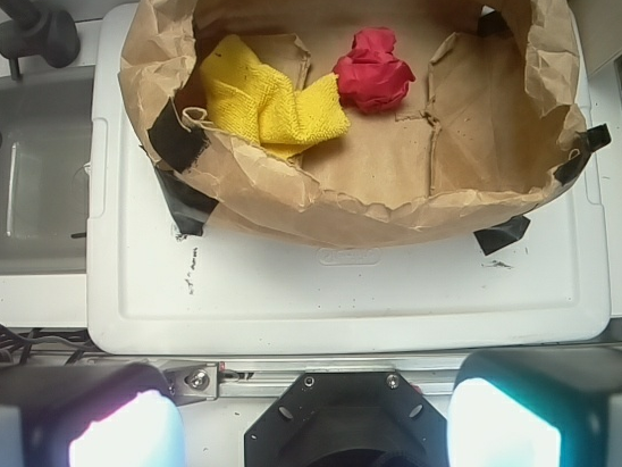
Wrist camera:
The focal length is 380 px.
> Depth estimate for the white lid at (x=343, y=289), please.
11.3 inches
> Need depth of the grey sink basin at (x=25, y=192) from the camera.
12.9 inches
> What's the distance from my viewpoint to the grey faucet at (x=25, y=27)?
11.3 inches
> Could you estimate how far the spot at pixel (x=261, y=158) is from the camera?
6.7 inches
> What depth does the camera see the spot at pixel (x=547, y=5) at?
7.9 inches
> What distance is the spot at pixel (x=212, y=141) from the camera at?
6.7 inches
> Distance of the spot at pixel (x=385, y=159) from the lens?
11.9 inches
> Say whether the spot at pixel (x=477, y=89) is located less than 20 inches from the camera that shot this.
yes
